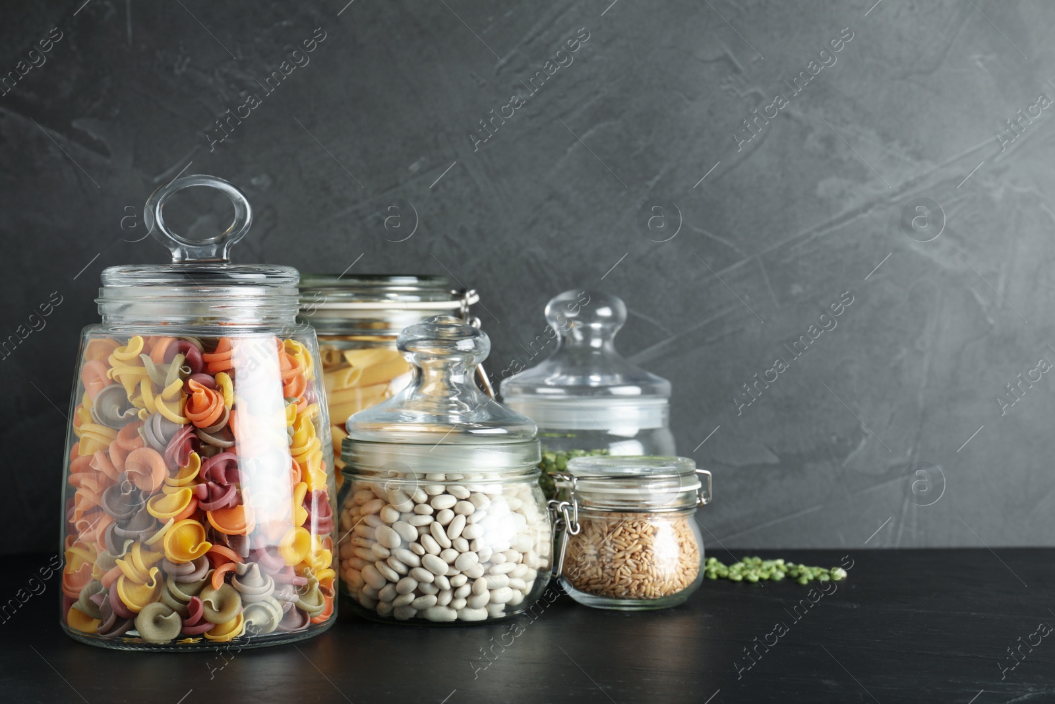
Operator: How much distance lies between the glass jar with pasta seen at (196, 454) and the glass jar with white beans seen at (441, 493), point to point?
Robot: 13.5 centimeters.
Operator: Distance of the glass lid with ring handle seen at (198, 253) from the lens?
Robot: 82.6 centimeters.
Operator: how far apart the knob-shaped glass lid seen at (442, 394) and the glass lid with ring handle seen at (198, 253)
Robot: 15.4 centimeters.
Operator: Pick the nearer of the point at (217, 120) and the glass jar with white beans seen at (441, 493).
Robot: The glass jar with white beans seen at (441, 493).
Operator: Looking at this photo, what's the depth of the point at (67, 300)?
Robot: 105.6 centimeters.
